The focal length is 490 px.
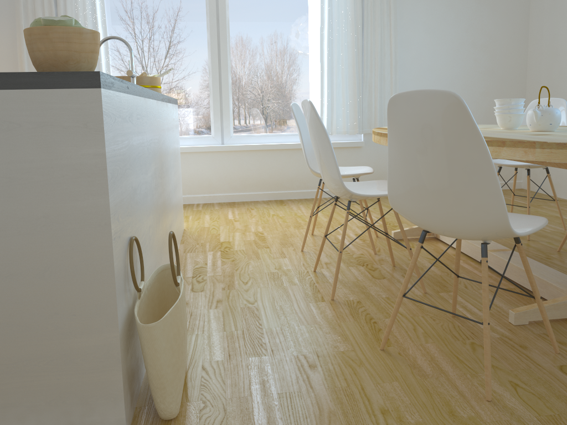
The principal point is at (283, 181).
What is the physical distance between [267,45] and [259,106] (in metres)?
0.57

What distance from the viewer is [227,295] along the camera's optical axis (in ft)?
7.51

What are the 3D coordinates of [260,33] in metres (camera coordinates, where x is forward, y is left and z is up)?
(4.62, 0.22, 1.40)

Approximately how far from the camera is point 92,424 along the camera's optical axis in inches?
50.1

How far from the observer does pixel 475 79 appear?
4869 millimetres

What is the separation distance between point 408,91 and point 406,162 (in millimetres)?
228

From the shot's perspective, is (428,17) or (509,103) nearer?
(509,103)

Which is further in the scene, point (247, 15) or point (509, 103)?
point (247, 15)

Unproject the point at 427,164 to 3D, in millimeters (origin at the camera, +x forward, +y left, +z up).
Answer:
(1469, -431, 53)

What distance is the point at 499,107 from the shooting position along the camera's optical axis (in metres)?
2.56

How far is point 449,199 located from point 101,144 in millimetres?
984

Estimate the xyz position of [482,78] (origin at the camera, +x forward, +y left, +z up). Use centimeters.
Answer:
(487, -197, 103)

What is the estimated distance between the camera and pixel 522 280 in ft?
7.50

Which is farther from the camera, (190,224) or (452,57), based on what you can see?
(452,57)

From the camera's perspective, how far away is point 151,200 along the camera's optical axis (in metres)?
1.96

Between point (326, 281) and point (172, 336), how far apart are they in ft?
4.06

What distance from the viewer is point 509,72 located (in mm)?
4909

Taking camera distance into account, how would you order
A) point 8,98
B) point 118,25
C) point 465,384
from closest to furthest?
point 8,98
point 465,384
point 118,25

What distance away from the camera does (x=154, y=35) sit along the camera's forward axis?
14.7 ft

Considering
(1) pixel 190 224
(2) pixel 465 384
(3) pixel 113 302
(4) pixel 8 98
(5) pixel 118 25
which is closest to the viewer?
(4) pixel 8 98

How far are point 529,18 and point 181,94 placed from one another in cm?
349

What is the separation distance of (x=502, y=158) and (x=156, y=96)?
1.49m

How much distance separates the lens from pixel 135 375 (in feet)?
4.75
